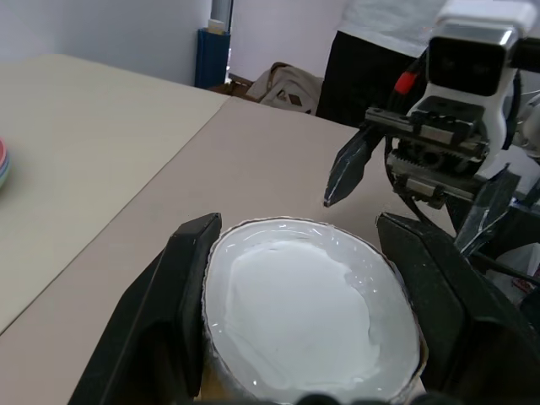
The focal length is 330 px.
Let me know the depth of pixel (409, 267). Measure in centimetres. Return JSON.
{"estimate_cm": 7.9}
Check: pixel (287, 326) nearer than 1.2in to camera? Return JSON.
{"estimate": false}
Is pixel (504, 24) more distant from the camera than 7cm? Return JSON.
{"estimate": true}
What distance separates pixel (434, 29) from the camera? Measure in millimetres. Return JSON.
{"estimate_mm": 179}
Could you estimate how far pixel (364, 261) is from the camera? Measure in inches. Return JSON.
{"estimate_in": 3.3}
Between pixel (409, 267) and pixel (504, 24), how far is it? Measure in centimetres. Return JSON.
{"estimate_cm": 15.3}
